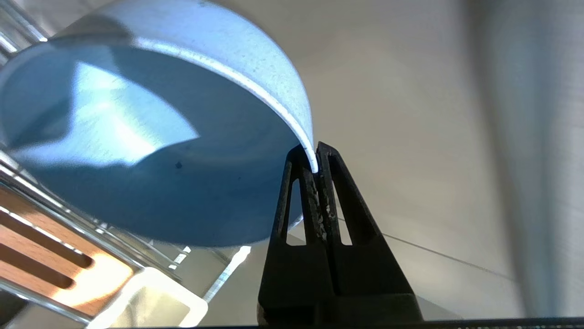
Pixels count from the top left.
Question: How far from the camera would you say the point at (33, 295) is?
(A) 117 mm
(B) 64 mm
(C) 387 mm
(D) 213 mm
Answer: D

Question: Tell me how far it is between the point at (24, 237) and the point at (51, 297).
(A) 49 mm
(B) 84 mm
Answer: A

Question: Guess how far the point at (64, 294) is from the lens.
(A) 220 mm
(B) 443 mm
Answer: A

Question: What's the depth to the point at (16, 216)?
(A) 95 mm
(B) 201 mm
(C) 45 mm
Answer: B

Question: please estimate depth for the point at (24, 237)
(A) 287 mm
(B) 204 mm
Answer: B

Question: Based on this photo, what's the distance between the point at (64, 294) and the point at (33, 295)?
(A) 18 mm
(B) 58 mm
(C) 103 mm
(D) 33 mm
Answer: A

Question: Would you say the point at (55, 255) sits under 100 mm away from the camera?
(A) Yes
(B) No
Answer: B

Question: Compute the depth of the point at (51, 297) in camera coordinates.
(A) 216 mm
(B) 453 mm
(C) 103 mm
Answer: A

